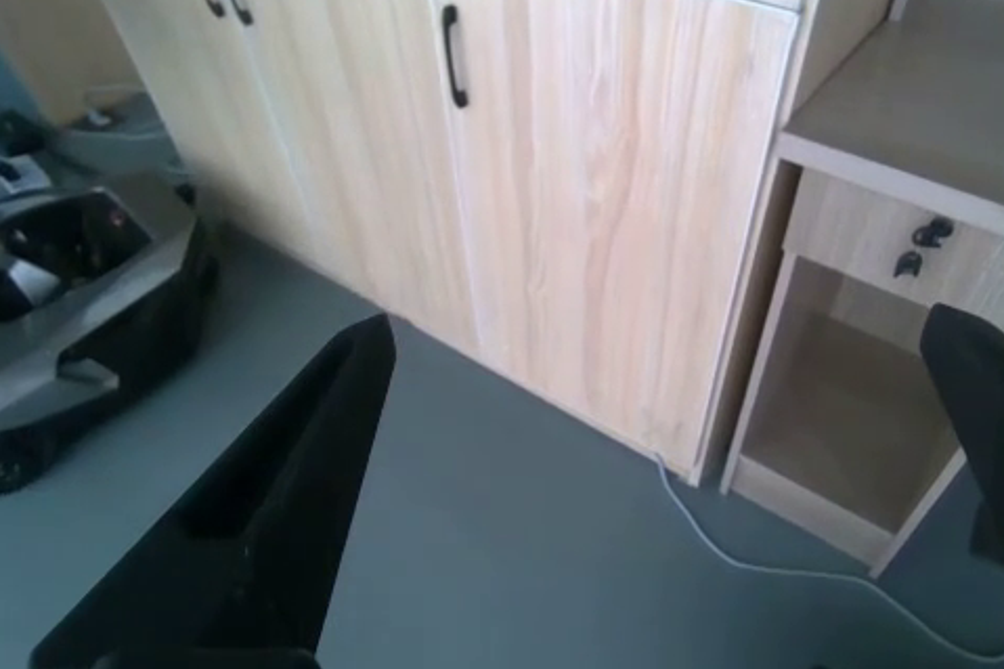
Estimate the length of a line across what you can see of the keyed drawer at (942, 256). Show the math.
Real size ≈ 8.4 cm
Opposite edges: (924, 302), (955, 224)
Size in the image = √((955 - 924)² + (302 - 224)²) = 84 px
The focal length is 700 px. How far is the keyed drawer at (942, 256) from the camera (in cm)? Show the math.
Depth = focal length × real size / size in the image = 700 × 8.4 / 84 = 70.0 cm
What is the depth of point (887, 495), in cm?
100.5
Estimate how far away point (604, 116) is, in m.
0.754
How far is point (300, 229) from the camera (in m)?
1.276
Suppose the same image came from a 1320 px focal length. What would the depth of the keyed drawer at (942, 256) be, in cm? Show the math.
Depth = focal length × real size / size in the image = 1320 × 8.4 / 84 = 132.0 cm
